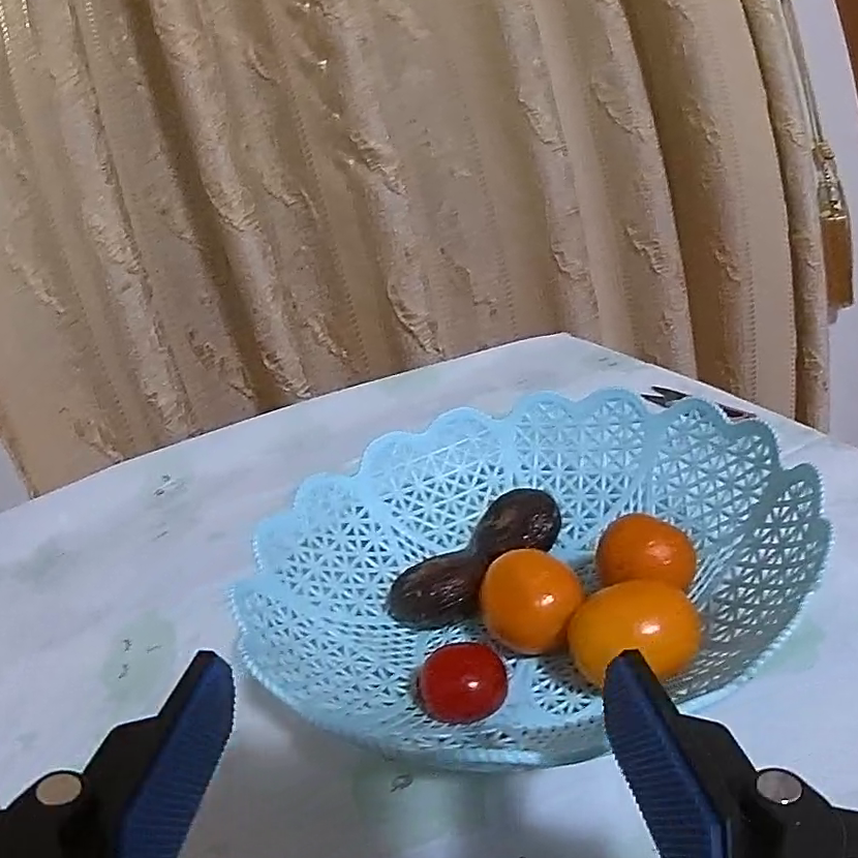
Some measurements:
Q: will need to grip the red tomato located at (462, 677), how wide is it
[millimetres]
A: 30 millimetres.
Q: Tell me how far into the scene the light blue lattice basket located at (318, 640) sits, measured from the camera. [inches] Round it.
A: 9 inches.
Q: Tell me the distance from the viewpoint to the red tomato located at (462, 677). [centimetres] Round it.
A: 21 centimetres.
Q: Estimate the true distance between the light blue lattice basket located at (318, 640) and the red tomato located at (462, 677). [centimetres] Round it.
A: 6 centimetres.
